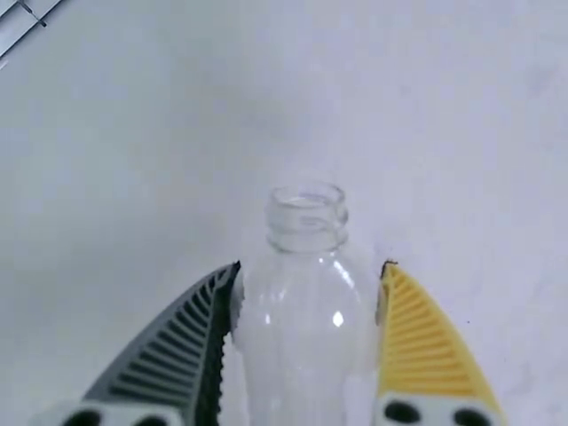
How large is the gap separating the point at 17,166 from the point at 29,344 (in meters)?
0.12

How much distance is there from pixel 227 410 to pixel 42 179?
7.42 inches

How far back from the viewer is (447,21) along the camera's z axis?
27.7 centimetres

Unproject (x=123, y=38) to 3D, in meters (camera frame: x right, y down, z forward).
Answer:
(-0.114, -0.123, 0.283)

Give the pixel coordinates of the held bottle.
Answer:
[306,311]

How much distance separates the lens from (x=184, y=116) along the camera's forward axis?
270 mm

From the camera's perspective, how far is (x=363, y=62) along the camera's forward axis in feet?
0.90

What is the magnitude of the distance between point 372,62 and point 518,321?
18.6 centimetres

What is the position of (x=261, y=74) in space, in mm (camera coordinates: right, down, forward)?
(-16, -95, 274)

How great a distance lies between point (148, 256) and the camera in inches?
9.89

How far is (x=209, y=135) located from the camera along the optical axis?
0.27 m

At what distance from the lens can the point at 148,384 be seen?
0.272 feet

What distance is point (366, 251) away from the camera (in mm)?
246

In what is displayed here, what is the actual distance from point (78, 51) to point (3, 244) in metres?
0.14

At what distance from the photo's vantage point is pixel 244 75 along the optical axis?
275 mm
